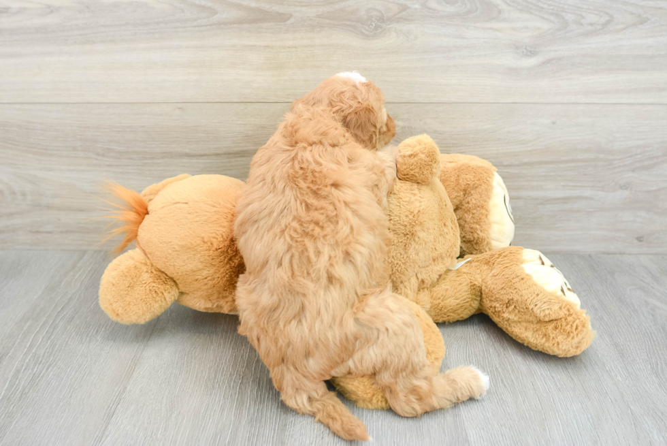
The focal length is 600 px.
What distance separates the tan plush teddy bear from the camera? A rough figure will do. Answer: 57 centimeters.
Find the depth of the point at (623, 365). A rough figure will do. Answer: 57 centimeters.
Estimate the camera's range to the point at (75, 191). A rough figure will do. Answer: 72 centimeters.
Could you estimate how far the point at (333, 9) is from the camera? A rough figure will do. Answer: 62 centimeters.
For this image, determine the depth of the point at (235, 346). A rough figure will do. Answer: 61 centimeters.
